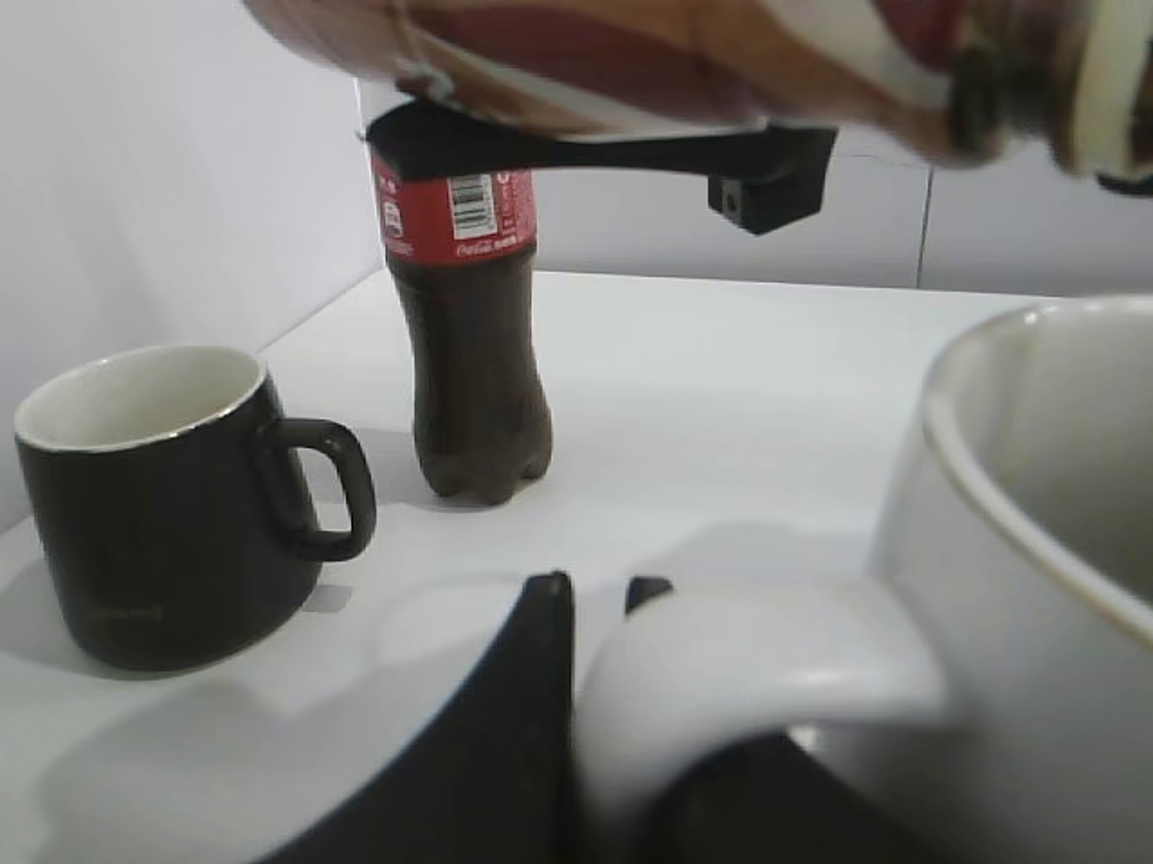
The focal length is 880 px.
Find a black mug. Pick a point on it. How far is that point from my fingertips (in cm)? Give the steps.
Where the fingertips would meet: pixel (597, 663), depth ≈ 12.0 cm
Black mug: pixel (164, 495), depth ≈ 28.1 cm
Ahead = object depth - fingertip depth = 28.1 - 12.0 = 16.1 cm
Right of the fingertips ≈ -13.2 cm
Down from the fingertips ≈ -0.6 cm
Straight-line distance = √(ahead² + right² + down²) = √(16.1² + (-13.2)² + (-0.6)²) = 20.8 cm
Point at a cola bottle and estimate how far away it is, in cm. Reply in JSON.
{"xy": [465, 324], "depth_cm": 34.9}
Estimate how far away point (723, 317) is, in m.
0.561
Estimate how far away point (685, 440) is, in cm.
42.8
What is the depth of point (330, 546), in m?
0.319
